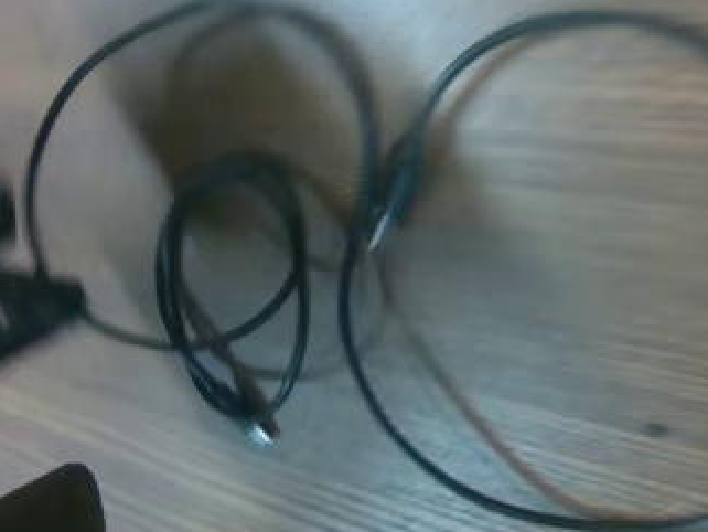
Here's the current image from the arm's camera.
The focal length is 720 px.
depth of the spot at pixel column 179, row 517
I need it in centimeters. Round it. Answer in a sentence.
Looking through the camera, the spot at pixel column 179, row 517 is about 32 centimeters away.
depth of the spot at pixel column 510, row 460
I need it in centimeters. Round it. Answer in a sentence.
From the viewpoint of this photo, the spot at pixel column 510, row 460 is 22 centimeters away.
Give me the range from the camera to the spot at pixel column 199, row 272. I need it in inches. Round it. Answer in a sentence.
Relative to the camera, the spot at pixel column 199, row 272 sits at a depth of 11 inches.
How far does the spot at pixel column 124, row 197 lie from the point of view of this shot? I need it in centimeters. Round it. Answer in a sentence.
The range from the camera to the spot at pixel column 124, row 197 is 29 centimeters.
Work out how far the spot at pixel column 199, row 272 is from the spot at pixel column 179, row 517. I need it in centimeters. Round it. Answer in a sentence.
The estimated distance from the spot at pixel column 179, row 517 to the spot at pixel column 199, row 272 is 11 centimeters.
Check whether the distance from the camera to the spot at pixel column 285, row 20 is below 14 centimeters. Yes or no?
No
